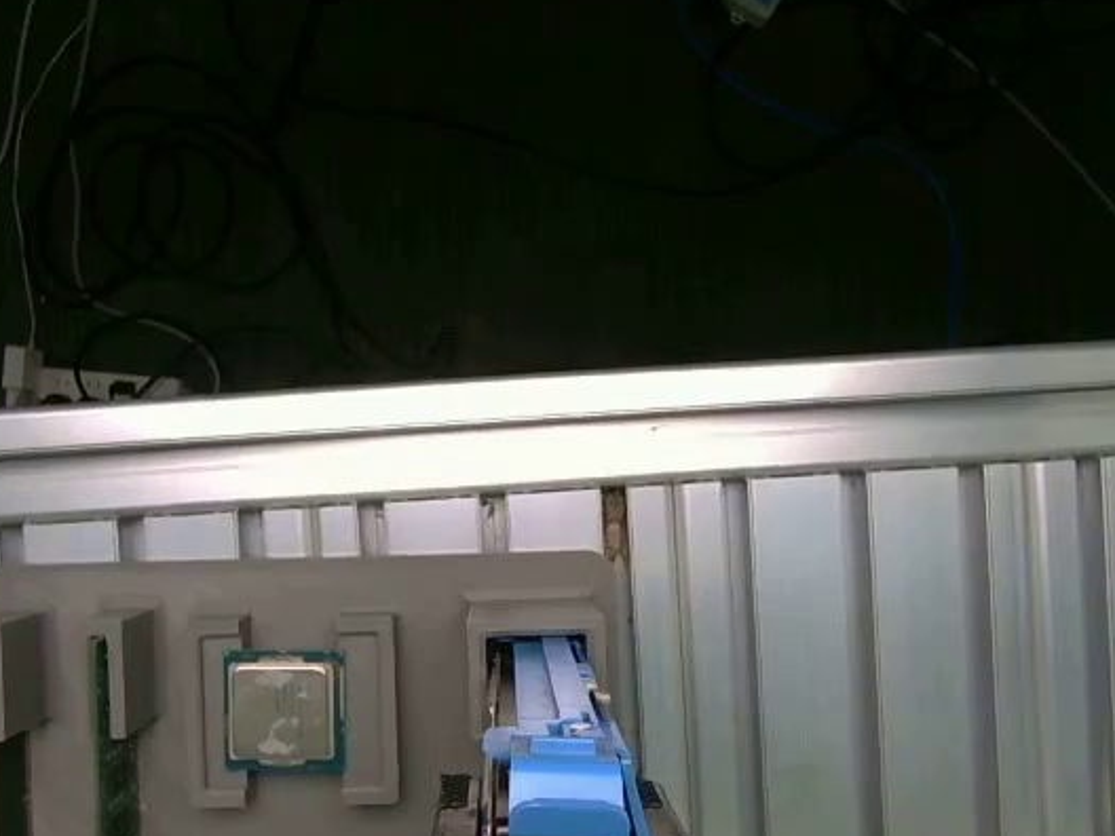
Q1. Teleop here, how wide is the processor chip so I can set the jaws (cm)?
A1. 3.4 cm.

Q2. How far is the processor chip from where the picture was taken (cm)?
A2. 25.5 cm.

